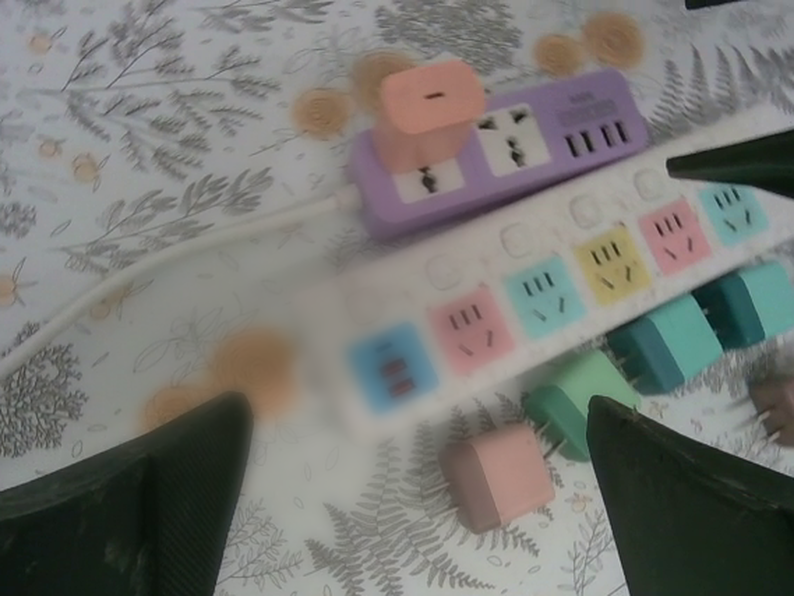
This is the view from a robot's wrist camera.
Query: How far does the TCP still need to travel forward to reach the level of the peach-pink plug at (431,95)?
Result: 0.141 metres ahead.
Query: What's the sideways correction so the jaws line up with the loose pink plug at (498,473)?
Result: Just about 0.040 metres to the right.
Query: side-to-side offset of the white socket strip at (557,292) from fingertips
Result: For the white socket strip at (557,292): 0.070 metres to the right.
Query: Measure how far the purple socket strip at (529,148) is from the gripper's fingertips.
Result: The fingertips are 0.184 metres from the purple socket strip at (529,148).
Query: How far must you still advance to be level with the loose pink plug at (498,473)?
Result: Looks like 0.036 metres.
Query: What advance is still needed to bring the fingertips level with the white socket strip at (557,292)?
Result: Estimated 0.112 metres.
